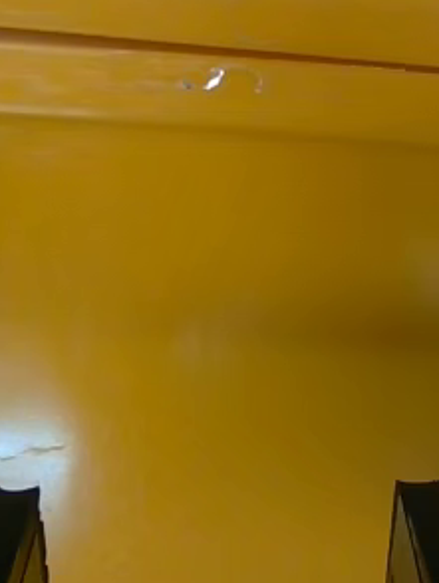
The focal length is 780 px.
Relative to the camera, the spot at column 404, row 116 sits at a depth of 15.5 centimeters.
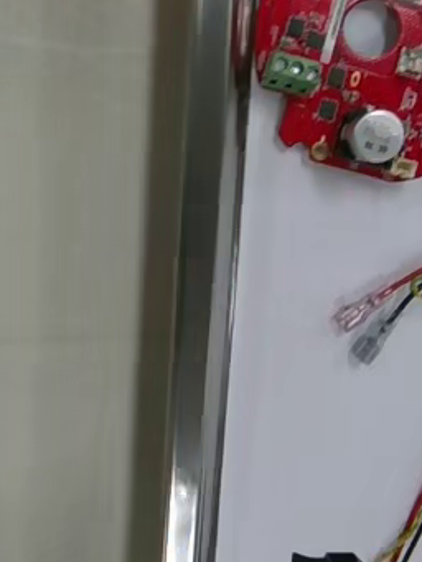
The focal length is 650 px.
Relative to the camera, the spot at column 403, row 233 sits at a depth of 24.1 centimeters.
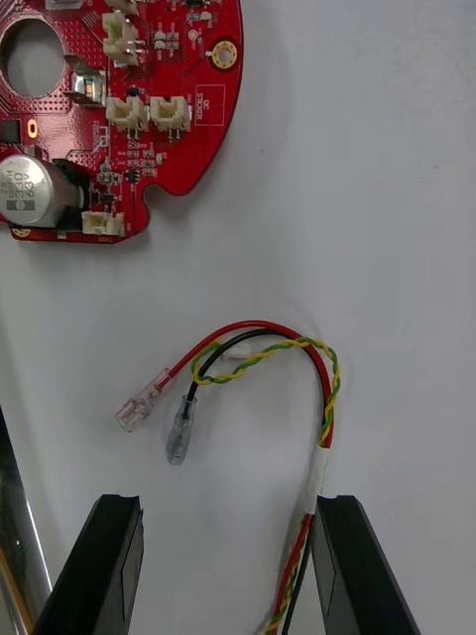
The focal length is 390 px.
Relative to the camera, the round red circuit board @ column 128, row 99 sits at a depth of 9.0 centimeters.
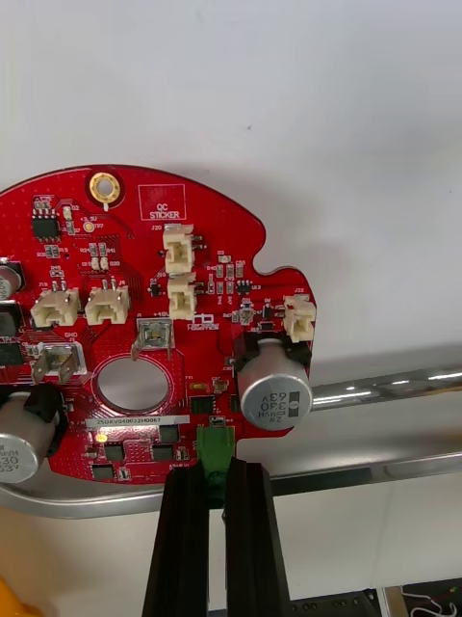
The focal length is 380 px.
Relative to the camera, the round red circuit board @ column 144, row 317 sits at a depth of 9.8 centimeters.
